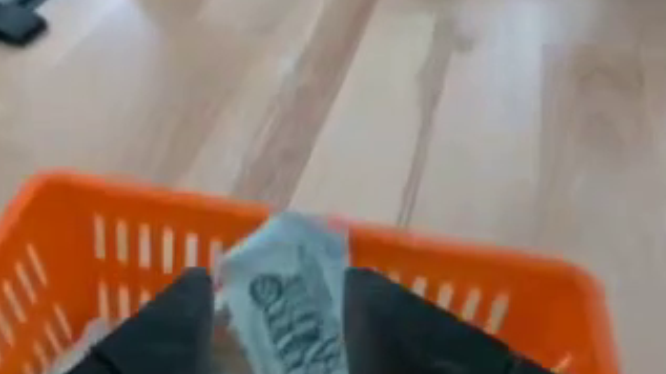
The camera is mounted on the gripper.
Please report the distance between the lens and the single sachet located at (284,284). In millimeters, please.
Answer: Around 164 mm.
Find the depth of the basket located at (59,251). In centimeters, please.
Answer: Around 18.9 cm.
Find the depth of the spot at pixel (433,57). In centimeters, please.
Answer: Around 37.0 cm.
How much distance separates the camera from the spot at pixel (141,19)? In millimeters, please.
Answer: Around 371 mm.
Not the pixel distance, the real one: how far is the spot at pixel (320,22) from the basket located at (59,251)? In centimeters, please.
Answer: Around 24.0 cm.
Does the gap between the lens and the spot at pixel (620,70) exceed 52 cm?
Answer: No.
